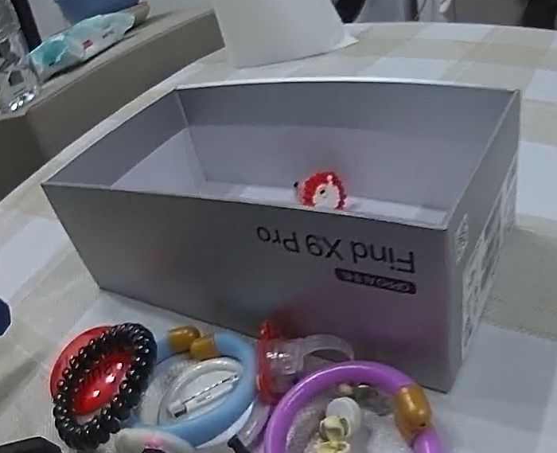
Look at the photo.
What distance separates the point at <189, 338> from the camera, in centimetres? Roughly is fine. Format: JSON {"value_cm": 18}
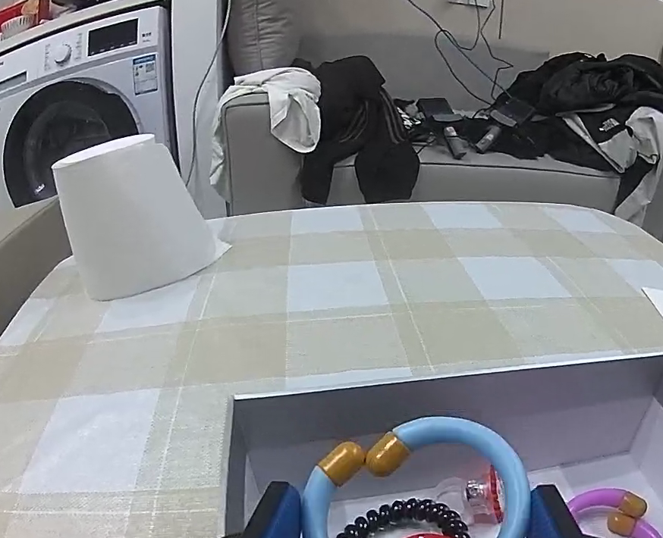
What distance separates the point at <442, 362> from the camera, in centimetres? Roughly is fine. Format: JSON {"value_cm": 26}
